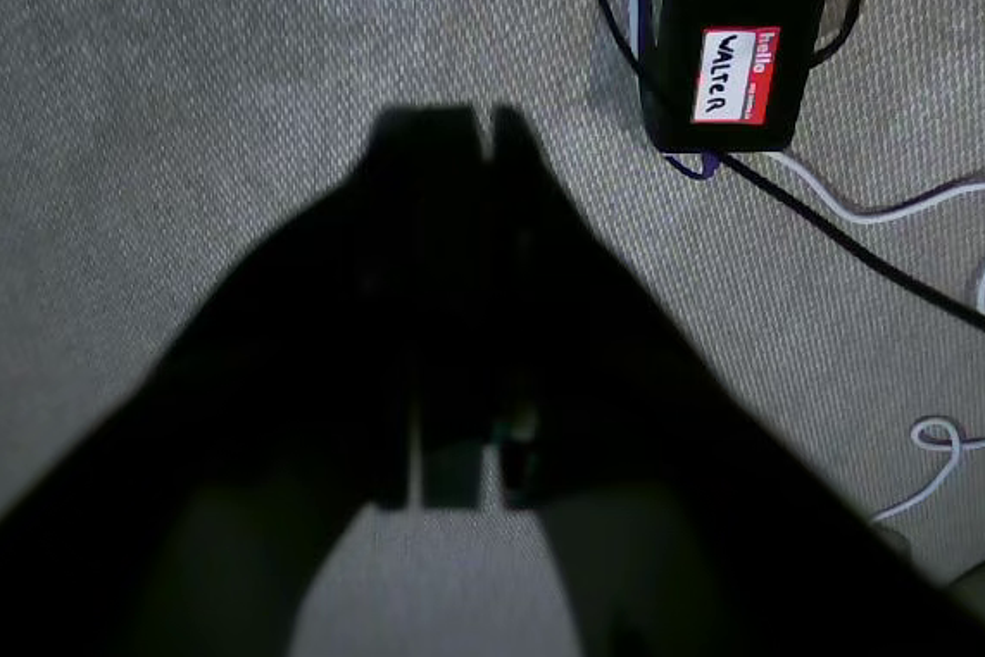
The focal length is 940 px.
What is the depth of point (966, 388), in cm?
88.5
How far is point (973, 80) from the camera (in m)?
0.702
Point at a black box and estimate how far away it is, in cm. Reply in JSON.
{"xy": [732, 62], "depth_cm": 57.0}
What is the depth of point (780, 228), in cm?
78.7
